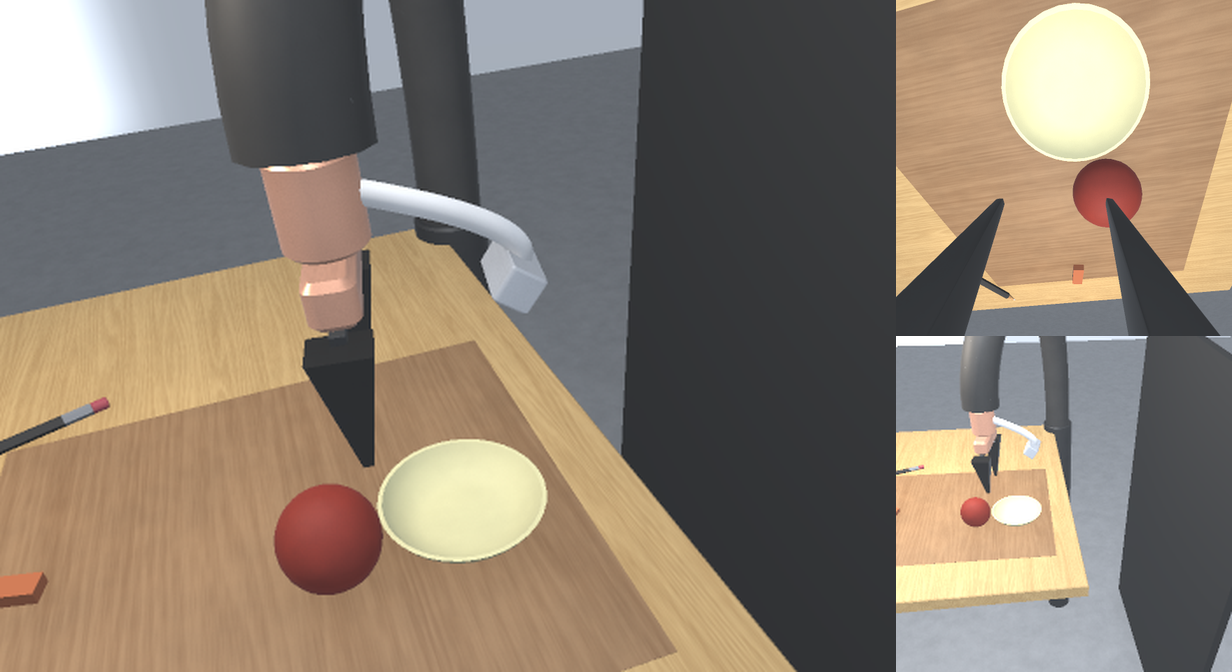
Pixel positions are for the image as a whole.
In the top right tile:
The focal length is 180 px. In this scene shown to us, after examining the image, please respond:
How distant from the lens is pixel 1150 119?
0.172m

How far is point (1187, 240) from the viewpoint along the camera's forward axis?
27.2cm

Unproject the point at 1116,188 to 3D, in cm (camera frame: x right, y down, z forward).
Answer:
(4.3, 1.7, 14.8)

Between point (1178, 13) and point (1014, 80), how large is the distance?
12.9 centimetres

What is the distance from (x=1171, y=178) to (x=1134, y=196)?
0.089 metres

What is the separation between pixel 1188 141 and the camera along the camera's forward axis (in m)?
0.184

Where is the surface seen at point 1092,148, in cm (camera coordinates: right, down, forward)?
(2.8, -1.9, 17.3)

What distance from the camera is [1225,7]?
0.127 metres

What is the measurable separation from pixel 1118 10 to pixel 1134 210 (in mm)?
154

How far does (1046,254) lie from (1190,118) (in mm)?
276

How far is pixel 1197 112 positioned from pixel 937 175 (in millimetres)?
285

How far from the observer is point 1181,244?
0.278m

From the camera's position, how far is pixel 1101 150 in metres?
0.168

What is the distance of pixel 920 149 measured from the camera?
0.199 metres

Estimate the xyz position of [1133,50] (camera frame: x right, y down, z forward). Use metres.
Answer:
(0.049, -0.082, 0.126)

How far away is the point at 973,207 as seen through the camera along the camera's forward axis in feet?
0.805

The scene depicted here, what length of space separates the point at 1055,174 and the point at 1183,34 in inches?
6.53

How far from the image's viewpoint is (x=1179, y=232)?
26.2cm
